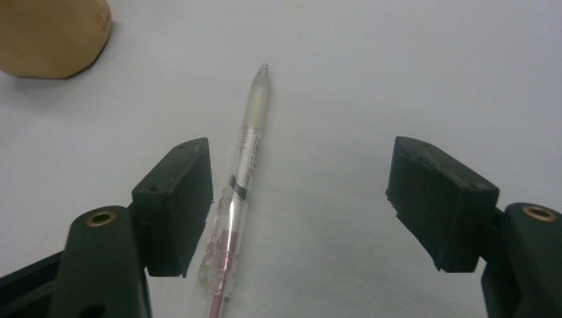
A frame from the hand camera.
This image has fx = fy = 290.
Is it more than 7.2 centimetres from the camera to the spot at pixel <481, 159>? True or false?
true
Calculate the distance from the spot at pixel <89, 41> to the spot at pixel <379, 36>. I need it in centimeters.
I'd say 20.2 centimetres.
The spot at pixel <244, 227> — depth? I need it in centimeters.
Maybe 14.0 centimetres.
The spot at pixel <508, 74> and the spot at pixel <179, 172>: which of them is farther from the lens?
The spot at pixel <508, 74> is deeper.
